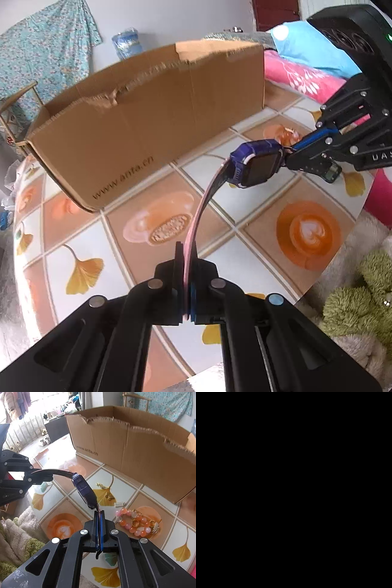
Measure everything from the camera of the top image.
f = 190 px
[request] Relative to the camera, is the table at (133, 196) nearer than the smartwatch at (257, 164)? Yes or no?
[reply] no
[request] In three-dimensional space, how far apart are the table at (133, 196) and the smartwatch at (257, 164)? Answer in a sentence.
[reply] It comes to 13.0 cm.
[request] Check whether the distance from the camera to the spot at pixel (91, 247) is below 10 cm. Yes or no?
[reply] no
[request] How far does the spot at pixel (75, 120) lie from the point of view of this shot? Tell me briefly.
[reply] Somewhere near 12.0 cm.
